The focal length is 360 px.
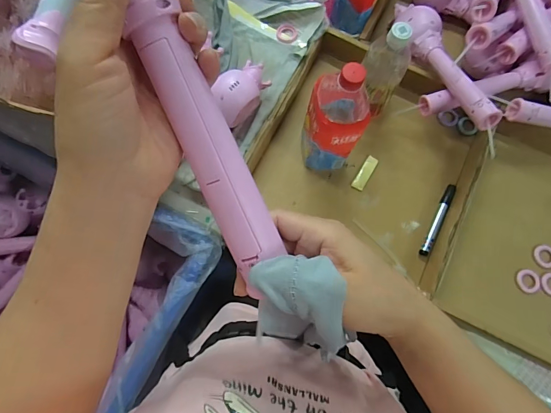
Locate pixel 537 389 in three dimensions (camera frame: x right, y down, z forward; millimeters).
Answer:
(408, 285, 563)

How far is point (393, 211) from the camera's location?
0.62 m

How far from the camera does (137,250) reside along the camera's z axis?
23.2 cm

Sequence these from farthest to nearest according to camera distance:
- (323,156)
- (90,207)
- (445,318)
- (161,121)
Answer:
(323,156) > (445,318) > (161,121) > (90,207)

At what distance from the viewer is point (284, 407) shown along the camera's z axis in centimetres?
27.4

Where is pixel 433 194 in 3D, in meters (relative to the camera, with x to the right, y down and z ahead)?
(0.276, -0.020, 0.630)

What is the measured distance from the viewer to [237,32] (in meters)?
0.65

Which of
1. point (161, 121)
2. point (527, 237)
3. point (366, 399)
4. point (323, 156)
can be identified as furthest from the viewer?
point (527, 237)

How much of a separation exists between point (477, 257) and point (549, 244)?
0.450 ft

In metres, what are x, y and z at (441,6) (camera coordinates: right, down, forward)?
(0.318, -0.383, 0.693)

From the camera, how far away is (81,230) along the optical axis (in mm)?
196

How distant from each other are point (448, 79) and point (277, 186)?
1.079ft

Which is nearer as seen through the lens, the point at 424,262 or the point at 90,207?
the point at 90,207

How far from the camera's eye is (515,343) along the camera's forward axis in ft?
1.89

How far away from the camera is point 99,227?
0.660 feet

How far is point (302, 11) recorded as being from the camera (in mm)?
648

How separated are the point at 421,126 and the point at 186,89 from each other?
1.868 feet

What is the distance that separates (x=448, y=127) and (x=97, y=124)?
65.4cm

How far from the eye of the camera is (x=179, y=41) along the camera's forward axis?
0.633 feet

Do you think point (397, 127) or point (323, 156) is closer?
point (323, 156)

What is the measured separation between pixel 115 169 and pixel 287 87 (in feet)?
1.59

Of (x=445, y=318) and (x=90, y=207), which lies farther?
(x=445, y=318)

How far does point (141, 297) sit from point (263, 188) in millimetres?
427
